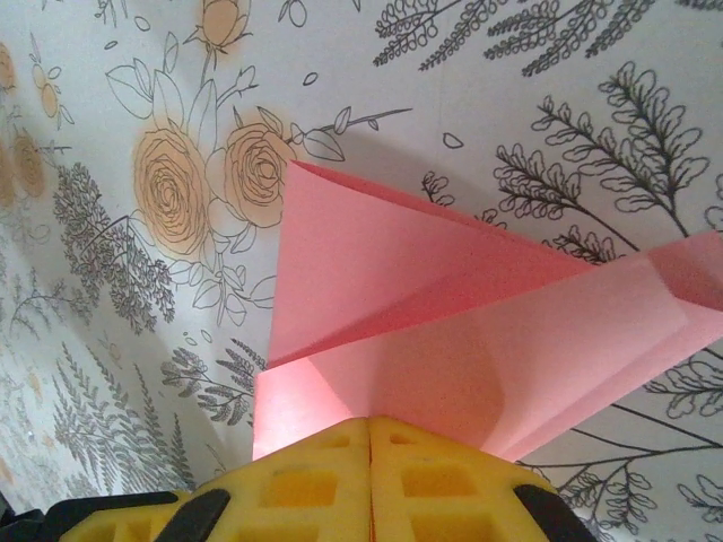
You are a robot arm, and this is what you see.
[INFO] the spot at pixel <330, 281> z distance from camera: 0.102m.
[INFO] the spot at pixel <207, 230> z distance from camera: 0.130m.
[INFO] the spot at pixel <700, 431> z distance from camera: 0.070m.
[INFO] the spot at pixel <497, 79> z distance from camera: 0.074m.
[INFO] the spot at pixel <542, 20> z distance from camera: 0.068m.
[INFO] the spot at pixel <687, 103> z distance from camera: 0.061m.
